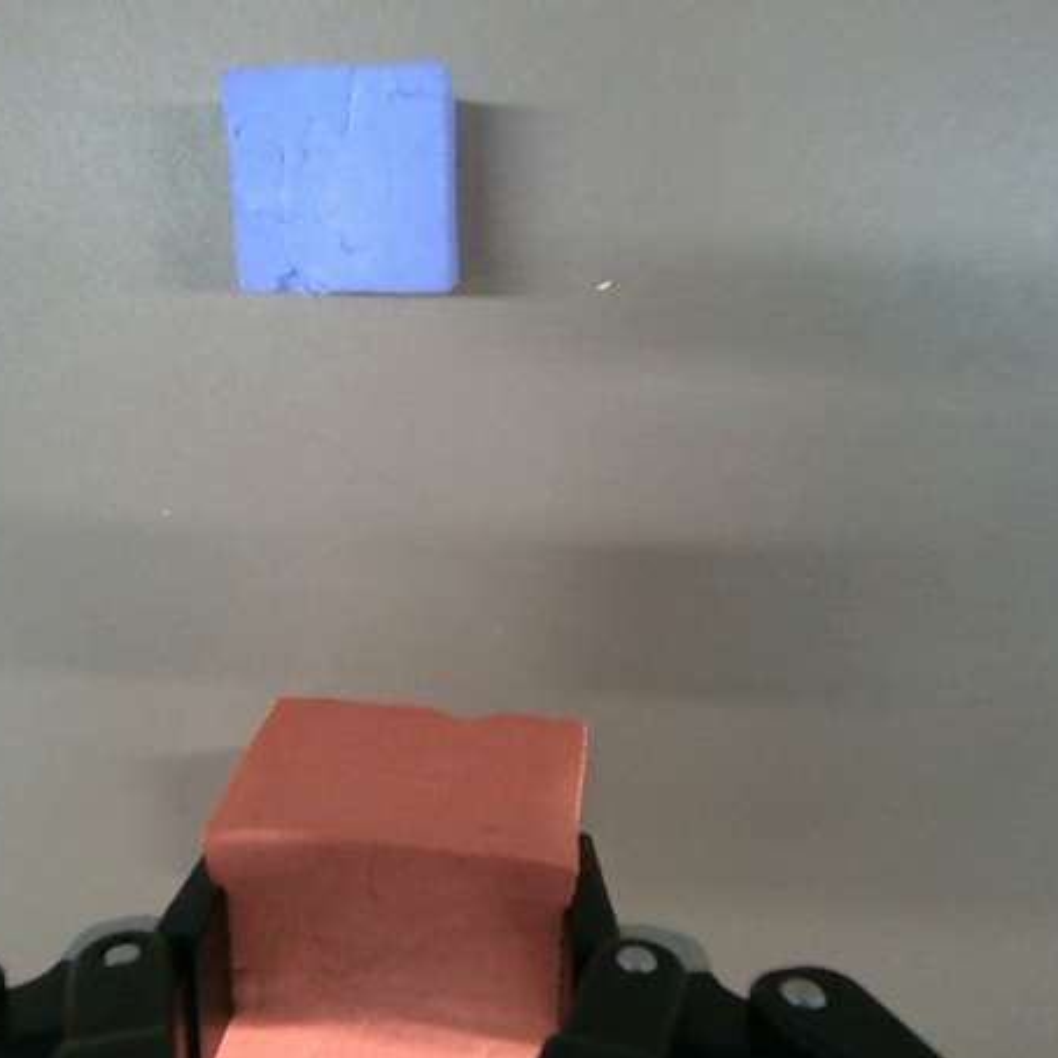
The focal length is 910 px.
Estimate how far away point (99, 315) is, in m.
0.32
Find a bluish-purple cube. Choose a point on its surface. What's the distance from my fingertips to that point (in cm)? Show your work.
Where the fingertips would meet: at (402, 910), depth ≈ 16.4 cm
Bluish-purple cube: at (341, 150), depth ≈ 24.9 cm
Forward = object depth - fingertip depth = 24.9 - 16.4 = 8.5 cm
Right of the fingertips ≈ -2.2 cm
Down from the fingertips ≈ -17.8 cm
Distance = √(forward² + right² + down²) = √(8.5² + (-2.2)² + (-17.8)²) = 19.8 cm
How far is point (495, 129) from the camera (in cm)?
29.7
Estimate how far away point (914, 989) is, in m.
0.41
